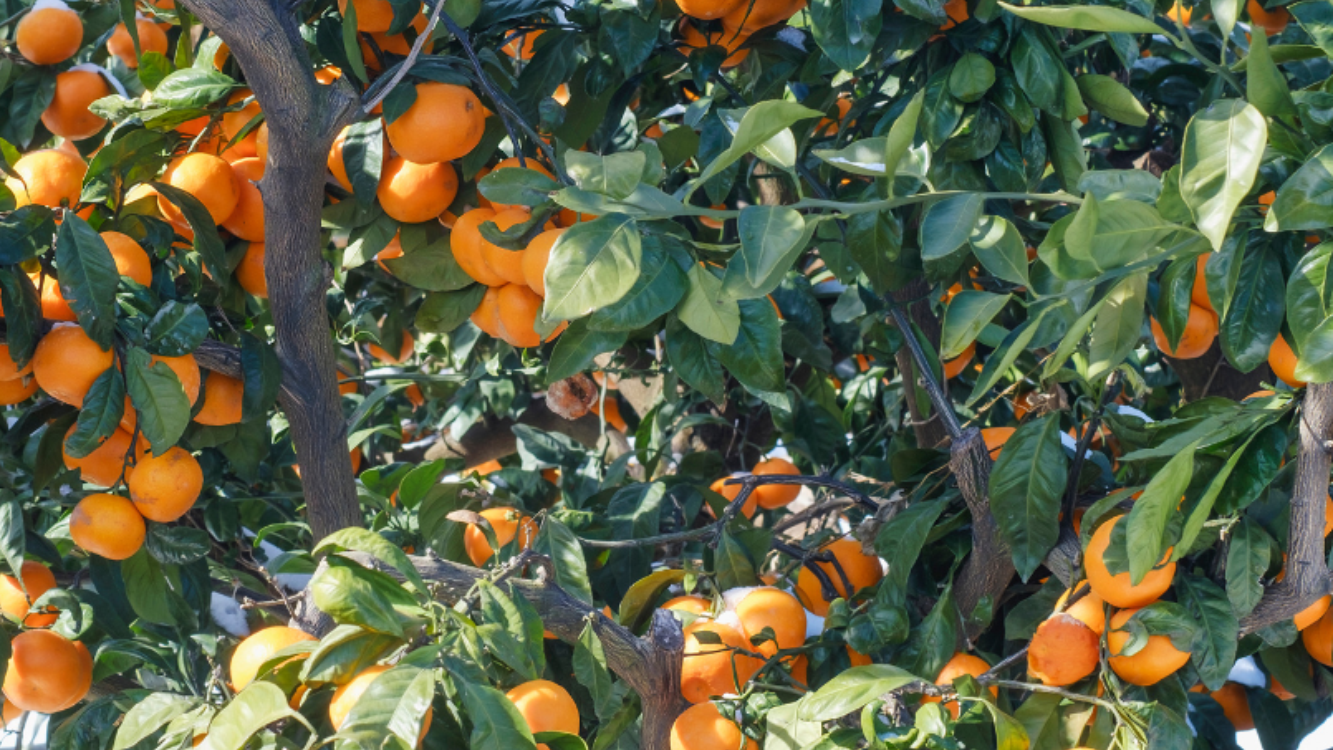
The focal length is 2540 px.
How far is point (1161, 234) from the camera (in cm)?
138.0
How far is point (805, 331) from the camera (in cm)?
217.7
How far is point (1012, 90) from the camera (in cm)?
176.6
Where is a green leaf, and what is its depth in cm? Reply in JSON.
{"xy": [1030, 490], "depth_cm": 174.0}
